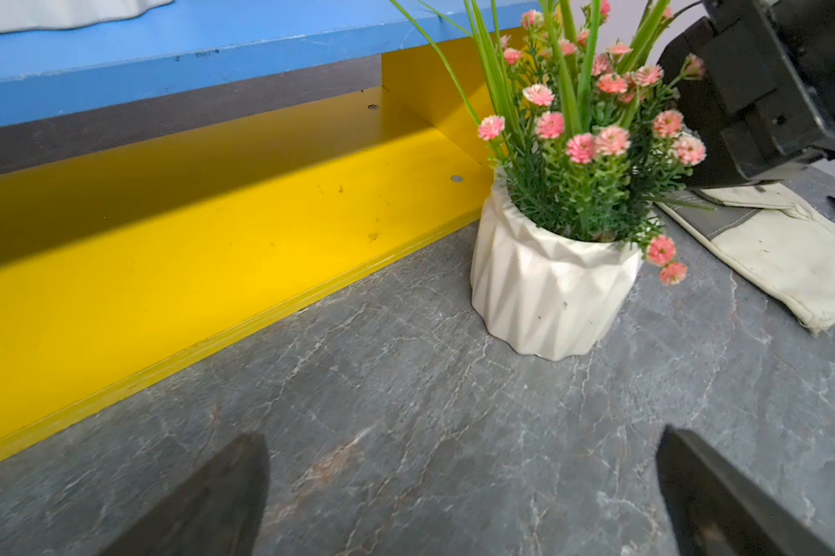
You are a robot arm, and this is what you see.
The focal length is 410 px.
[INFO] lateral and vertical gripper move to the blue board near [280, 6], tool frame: left 76 mm; up 88 mm
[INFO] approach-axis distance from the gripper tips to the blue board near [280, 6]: 135 mm
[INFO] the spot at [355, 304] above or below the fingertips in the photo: above
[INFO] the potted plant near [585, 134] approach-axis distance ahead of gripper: 86 mm
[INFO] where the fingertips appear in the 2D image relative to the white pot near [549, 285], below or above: below
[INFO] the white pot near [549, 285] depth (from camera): 199 mm
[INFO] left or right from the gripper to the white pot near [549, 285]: right
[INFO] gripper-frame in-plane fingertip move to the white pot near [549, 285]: right 46 mm; down 26 mm
